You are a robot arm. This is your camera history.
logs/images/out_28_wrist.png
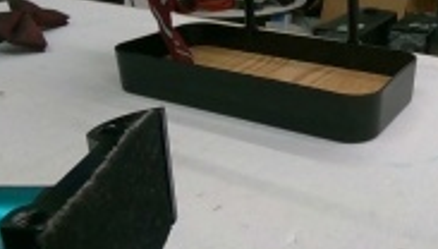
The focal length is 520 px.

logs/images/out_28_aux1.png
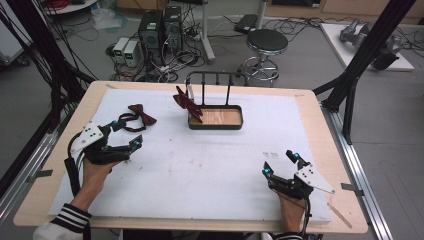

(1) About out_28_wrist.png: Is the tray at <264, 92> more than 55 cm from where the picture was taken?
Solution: no
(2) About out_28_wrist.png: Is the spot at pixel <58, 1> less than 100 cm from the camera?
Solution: yes
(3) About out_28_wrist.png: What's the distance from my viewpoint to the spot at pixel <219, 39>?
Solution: 43.7 cm
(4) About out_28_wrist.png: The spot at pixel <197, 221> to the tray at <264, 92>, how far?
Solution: 10.2 cm
